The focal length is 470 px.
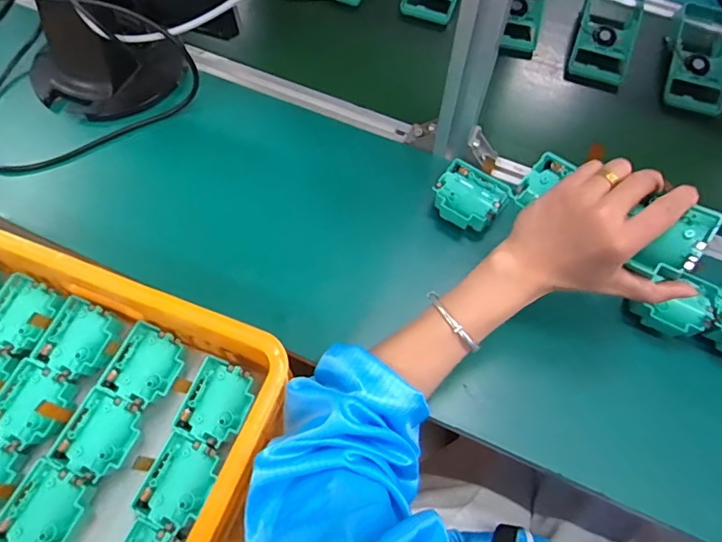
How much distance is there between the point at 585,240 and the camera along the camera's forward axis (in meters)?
0.353

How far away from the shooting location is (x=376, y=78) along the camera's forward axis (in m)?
0.832

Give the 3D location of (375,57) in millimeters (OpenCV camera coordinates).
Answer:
(26, -363, 803)

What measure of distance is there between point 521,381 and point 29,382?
493mm

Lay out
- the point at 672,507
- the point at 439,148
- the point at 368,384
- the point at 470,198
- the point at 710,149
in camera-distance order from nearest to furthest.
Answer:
the point at 368,384 < the point at 672,507 < the point at 470,198 < the point at 439,148 < the point at 710,149

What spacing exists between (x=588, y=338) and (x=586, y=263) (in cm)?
15.7

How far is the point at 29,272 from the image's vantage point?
515 mm

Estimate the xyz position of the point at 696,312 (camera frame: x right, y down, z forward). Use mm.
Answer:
(335, 41, 458)

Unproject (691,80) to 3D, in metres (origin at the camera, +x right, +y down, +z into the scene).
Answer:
(0.480, -0.276, 0.666)

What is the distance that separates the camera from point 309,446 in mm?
348

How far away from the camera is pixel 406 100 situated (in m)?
0.824

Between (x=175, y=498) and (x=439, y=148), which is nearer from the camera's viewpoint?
(x=175, y=498)

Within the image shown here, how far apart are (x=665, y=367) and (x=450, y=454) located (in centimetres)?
30.3

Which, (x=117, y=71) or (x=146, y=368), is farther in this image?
(x=117, y=71)

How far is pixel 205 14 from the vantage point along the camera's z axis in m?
0.564

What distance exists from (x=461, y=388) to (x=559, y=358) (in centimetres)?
10.9

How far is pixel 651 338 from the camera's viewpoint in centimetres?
48.1

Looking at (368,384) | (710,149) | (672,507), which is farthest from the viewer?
(710,149)

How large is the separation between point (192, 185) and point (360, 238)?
21.3cm

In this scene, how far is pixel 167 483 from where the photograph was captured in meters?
0.437

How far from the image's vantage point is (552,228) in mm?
367

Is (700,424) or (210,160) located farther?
(210,160)

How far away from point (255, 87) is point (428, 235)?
0.308 metres
